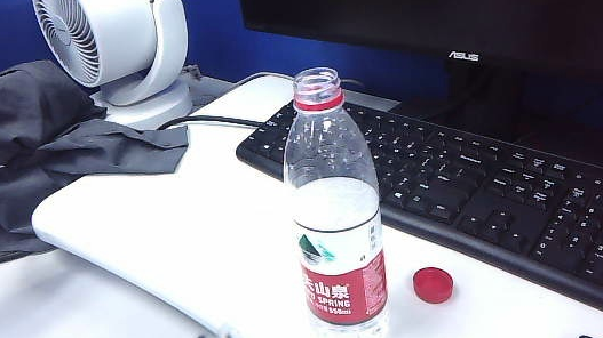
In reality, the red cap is 3.2 cm wide.
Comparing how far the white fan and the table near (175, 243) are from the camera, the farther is the white fan.
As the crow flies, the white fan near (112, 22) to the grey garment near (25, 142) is 20.3 cm.
